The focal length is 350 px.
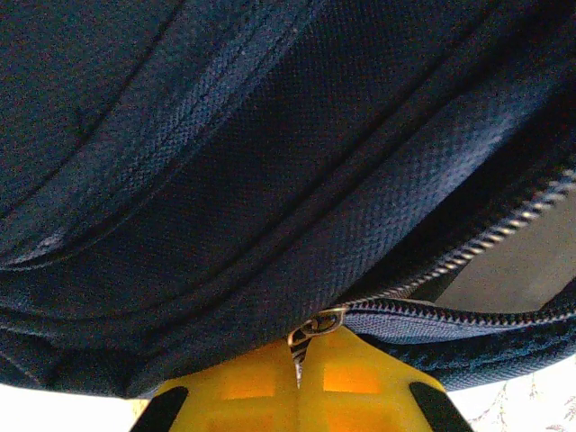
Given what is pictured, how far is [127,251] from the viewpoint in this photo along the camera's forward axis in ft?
0.291

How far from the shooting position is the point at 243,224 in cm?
8.0

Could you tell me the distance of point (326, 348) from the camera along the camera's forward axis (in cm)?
7.7

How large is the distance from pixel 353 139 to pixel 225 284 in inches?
1.63

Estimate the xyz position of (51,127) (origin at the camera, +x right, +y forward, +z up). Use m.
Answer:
(-0.056, 0.082, 0.021)

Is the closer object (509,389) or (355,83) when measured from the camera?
(355,83)

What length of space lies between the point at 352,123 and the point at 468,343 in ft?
0.280

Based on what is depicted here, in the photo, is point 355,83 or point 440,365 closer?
point 355,83

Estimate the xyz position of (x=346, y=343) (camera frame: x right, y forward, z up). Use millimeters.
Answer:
(13, 79, -29)

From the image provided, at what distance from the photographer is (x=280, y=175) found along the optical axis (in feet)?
0.258

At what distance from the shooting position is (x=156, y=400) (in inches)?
2.36

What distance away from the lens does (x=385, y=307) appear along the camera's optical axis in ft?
0.307

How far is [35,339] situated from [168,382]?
5.6 centimetres

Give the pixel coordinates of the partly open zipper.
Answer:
(486,238)

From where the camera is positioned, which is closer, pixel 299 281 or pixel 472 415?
pixel 299 281

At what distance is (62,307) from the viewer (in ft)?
0.294

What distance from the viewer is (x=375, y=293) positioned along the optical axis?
3.03 inches
